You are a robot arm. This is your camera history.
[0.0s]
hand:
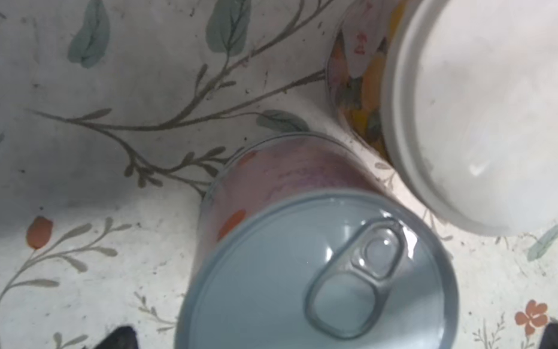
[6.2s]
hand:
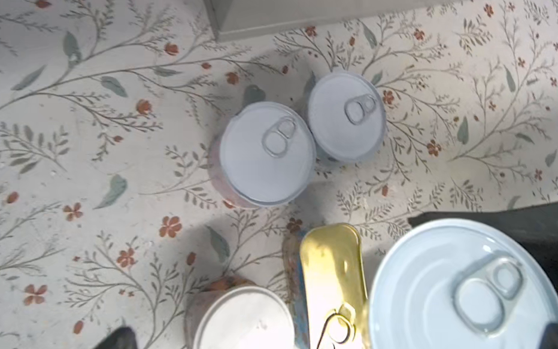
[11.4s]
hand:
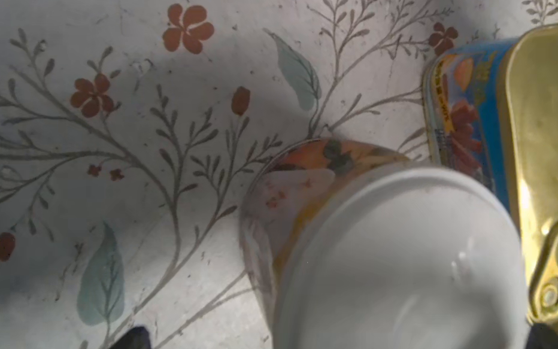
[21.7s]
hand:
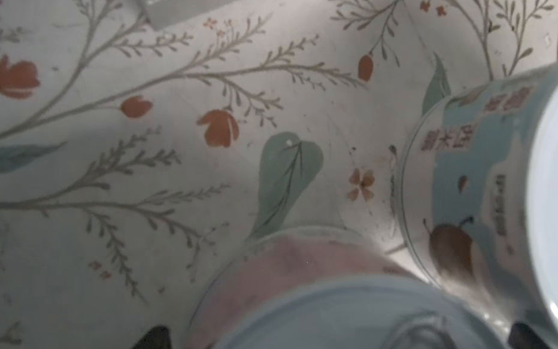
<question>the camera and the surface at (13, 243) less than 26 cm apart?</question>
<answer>yes</answer>
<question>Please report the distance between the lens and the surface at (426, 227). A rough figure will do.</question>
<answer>About 12 cm from the camera.</answer>
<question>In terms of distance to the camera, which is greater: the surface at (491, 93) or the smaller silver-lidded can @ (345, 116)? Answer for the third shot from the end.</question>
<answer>Probably the surface at (491, 93).</answer>
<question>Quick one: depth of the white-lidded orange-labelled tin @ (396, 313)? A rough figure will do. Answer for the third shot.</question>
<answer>The camera is 9 cm from the white-lidded orange-labelled tin @ (396, 313).</answer>
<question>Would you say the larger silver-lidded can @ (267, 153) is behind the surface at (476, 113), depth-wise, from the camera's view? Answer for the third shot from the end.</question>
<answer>no</answer>
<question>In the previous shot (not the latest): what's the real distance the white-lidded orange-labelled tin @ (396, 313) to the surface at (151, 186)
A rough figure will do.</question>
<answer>About 9 cm, straight-line.</answer>
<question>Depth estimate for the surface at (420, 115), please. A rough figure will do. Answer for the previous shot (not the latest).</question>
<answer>Maybe 17 cm.</answer>
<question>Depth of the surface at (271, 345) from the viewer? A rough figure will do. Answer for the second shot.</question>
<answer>29 cm.</answer>
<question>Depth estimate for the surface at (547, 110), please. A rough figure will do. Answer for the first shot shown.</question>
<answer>Roughly 8 cm.</answer>
